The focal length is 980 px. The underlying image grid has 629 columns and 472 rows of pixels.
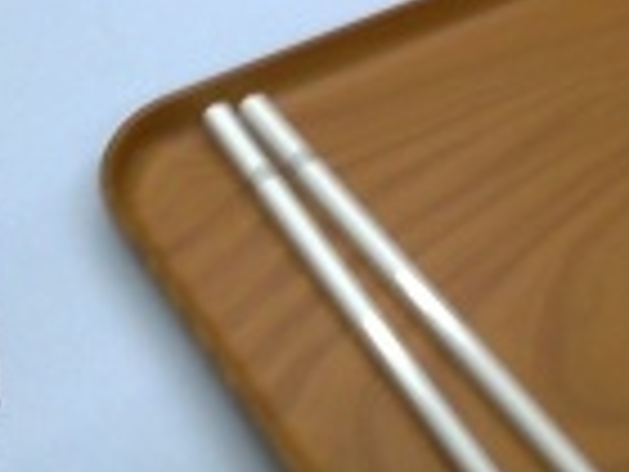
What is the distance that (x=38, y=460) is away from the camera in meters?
0.224

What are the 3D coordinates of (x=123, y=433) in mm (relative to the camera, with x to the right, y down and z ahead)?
(-45, 46, 231)

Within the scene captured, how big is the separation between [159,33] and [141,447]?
0.484ft

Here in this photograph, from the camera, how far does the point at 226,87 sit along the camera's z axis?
0.290 meters

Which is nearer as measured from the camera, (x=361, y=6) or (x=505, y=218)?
(x=505, y=218)

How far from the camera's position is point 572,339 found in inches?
9.71

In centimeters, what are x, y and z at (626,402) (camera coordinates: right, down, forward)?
(7.6, 4.1, 23.6)

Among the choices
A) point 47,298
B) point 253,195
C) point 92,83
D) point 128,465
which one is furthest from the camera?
point 92,83

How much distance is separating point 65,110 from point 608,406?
6.97 inches

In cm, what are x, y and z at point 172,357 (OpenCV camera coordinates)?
(-3.5, 3.0, 24.5)

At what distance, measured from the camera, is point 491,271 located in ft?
0.851

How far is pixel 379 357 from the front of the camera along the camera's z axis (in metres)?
0.240

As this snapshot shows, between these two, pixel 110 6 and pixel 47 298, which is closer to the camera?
pixel 47 298

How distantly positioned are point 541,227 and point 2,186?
0.495 ft

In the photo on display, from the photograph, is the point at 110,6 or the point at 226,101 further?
the point at 110,6

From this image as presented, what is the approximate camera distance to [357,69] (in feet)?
1.012

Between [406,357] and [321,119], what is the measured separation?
8.8 centimetres

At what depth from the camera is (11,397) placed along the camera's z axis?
0.234m

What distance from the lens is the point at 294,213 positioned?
0.868 feet

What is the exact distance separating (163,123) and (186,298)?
0.062m

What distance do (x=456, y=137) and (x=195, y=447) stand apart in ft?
0.398

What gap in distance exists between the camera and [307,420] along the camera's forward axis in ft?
0.754

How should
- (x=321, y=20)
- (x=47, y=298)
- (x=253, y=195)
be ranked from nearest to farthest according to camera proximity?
(x=47, y=298), (x=253, y=195), (x=321, y=20)
